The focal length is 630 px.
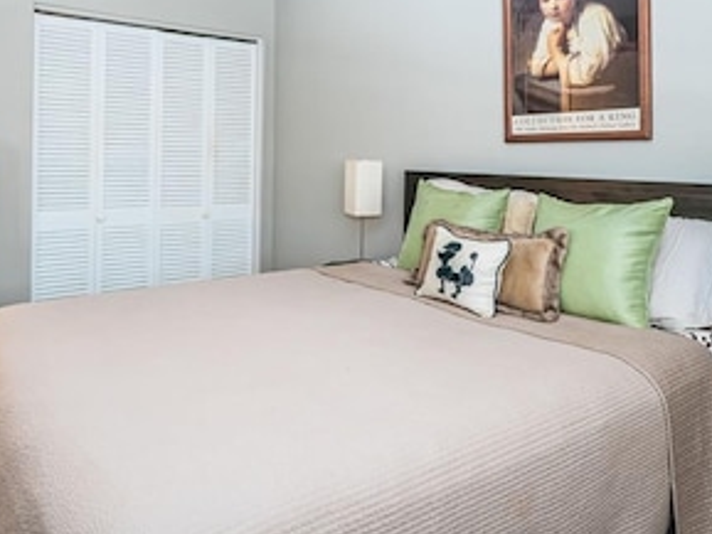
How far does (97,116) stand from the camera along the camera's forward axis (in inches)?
147

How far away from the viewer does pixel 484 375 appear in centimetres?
165

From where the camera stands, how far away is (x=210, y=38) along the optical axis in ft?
13.8

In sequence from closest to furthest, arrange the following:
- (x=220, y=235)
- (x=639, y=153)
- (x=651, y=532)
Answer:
(x=651, y=532) → (x=639, y=153) → (x=220, y=235)

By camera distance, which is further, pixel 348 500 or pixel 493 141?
pixel 493 141

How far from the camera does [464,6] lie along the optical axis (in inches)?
127

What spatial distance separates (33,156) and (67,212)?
1.29ft

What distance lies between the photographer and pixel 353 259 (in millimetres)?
4049

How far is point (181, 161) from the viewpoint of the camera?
415 centimetres

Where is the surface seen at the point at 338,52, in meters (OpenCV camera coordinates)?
(-0.13, -1.41, 4.00)

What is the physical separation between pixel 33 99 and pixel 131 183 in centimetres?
78

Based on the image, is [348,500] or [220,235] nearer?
[348,500]

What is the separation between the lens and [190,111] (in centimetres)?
416

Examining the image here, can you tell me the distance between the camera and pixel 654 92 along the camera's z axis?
2610mm

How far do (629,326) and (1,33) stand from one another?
3.45 meters

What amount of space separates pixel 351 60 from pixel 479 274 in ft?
6.95

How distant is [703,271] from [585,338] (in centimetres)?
58

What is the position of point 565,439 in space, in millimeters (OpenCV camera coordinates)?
(444, 368, 1472)

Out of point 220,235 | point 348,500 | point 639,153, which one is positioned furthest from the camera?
point 220,235

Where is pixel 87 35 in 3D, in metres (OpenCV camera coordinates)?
(-1.67, -1.44, 3.63)

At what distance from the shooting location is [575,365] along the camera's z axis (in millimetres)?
1757

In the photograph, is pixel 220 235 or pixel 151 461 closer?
pixel 151 461

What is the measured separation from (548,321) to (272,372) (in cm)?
106
